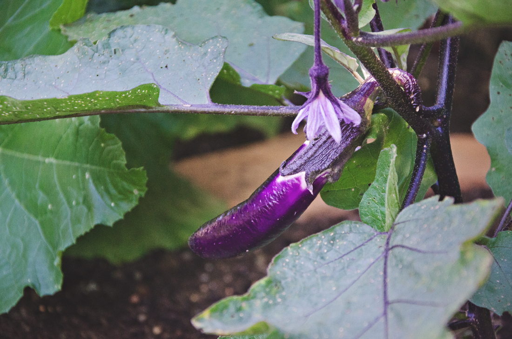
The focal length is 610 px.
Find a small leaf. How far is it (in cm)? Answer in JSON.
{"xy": [368, 160], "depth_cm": 40.2}
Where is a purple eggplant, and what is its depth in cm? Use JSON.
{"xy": [286, 188], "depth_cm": 36.1}
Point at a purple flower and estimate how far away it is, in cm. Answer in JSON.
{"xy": [325, 116], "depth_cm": 32.0}
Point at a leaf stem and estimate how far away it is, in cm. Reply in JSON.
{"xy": [418, 169], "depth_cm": 36.5}
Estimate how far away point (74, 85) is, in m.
0.38
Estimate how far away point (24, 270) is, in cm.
45.3
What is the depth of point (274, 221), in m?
0.37
